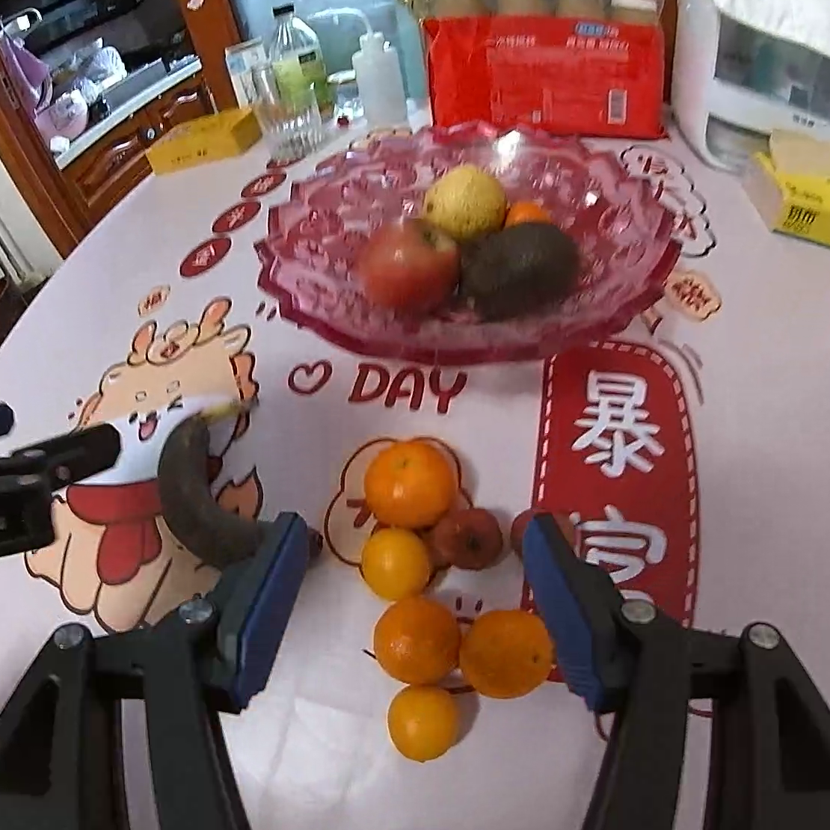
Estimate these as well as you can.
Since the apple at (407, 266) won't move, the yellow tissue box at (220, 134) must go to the right in the image to meet it.
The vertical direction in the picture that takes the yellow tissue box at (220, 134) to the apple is down.
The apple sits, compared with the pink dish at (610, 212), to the left in the photo.
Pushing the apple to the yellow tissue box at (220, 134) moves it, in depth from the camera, farther
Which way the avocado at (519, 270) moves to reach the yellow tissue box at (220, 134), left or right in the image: left.
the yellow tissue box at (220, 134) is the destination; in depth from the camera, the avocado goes farther
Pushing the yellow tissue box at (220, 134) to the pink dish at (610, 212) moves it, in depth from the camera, closer
